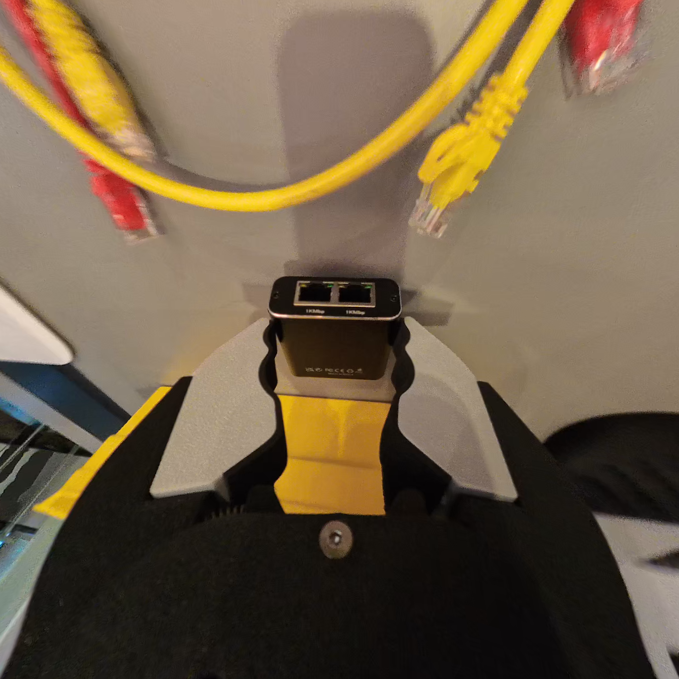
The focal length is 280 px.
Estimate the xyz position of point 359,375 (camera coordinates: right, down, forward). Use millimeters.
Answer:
(11, 19, 151)

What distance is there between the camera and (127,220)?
0.396ft

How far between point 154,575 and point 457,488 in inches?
2.25

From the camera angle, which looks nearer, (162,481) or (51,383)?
(162,481)

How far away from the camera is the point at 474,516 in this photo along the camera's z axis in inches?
2.23

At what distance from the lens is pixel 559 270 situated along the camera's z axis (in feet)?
0.394

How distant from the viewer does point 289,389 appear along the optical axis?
0.722 feet

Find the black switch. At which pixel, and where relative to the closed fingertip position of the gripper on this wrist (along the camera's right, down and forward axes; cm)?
[334,323], offset (-0.1, 0.2, -2.9)

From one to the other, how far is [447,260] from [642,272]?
75mm

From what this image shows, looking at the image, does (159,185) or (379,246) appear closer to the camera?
(159,185)

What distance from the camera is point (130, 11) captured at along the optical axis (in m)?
0.086

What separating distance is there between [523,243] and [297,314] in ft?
0.313

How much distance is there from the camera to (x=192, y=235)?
0.454 ft

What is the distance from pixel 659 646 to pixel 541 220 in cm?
223.0

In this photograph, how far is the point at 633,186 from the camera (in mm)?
96

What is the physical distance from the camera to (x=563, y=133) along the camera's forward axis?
0.089 meters

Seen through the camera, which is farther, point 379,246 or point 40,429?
point 40,429

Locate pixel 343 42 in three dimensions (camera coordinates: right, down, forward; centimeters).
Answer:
(0.1, -8.7, 8.3)
